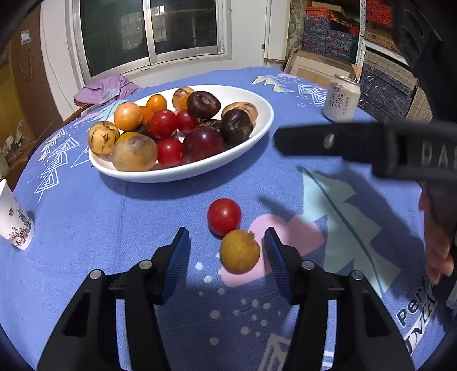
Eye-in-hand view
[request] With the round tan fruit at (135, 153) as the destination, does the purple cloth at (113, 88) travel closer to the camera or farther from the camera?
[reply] Closer
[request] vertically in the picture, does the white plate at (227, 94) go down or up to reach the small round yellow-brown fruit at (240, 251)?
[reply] Down
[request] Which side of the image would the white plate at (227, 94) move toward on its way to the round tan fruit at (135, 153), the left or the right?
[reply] Left
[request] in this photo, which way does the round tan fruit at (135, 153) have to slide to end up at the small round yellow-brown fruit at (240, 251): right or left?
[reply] Right
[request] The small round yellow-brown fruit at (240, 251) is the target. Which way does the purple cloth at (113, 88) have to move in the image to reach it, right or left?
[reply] Right
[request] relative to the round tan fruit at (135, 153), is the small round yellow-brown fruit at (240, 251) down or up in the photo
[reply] Down
